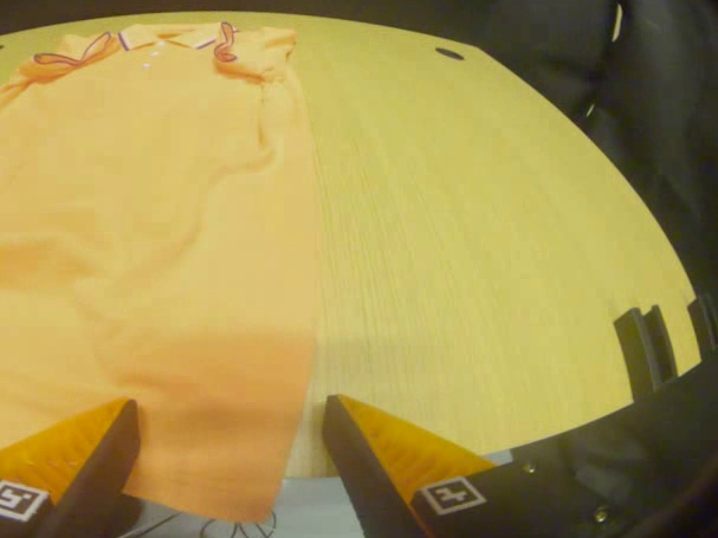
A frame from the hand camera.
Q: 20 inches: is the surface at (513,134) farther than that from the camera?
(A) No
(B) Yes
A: (A) No
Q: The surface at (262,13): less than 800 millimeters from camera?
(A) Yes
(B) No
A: (A) Yes
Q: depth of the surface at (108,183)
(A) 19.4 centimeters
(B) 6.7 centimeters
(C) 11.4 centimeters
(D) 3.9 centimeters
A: (A) 19.4 centimeters
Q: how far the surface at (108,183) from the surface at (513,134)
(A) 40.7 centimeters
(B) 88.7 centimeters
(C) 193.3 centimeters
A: (A) 40.7 centimeters
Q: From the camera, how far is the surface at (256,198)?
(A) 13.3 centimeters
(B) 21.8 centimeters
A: (B) 21.8 centimeters
